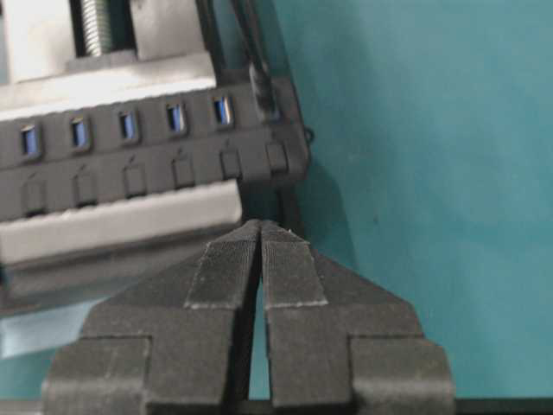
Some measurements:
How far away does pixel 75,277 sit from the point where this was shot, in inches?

Approximately 9 in

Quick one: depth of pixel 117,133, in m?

Approximately 0.24 m

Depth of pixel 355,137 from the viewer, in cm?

Approximately 31 cm

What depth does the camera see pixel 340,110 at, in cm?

Approximately 31 cm

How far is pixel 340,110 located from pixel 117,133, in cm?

Approximately 13 cm

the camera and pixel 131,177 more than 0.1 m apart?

Yes

